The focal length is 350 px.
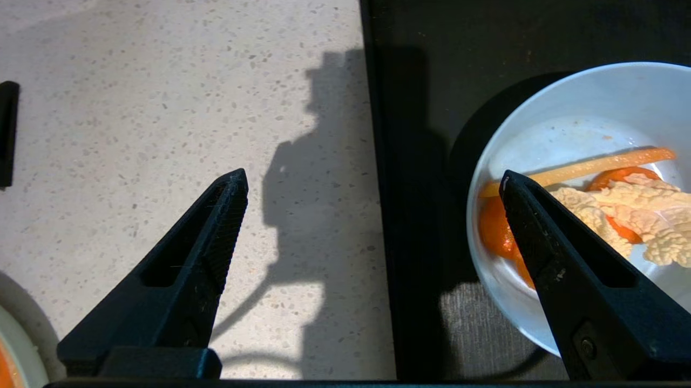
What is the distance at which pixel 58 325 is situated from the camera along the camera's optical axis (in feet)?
0.80

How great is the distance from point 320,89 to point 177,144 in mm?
100

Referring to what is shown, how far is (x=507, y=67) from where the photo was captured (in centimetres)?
19.3

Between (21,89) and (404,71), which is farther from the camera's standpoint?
(21,89)

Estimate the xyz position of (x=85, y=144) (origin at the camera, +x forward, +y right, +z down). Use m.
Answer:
(0.236, -0.177, -0.038)

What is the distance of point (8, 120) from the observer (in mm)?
238

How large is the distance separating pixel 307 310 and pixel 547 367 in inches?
5.67

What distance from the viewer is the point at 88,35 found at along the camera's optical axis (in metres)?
0.23

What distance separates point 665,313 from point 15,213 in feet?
1.14

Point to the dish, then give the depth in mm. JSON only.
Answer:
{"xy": [567, 119], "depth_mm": 170}

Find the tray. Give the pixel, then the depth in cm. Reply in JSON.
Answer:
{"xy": [420, 161], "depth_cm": 20.1}

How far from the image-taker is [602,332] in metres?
0.07

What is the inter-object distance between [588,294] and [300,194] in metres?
0.16

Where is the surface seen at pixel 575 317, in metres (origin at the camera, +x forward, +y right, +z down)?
(0.081, 0.054, 0.028)

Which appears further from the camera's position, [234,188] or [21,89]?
[21,89]

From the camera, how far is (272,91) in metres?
0.22

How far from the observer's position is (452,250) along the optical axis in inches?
7.92

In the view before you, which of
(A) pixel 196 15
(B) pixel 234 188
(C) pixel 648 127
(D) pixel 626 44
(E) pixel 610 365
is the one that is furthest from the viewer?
(A) pixel 196 15

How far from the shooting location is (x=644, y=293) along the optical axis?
0.07 metres
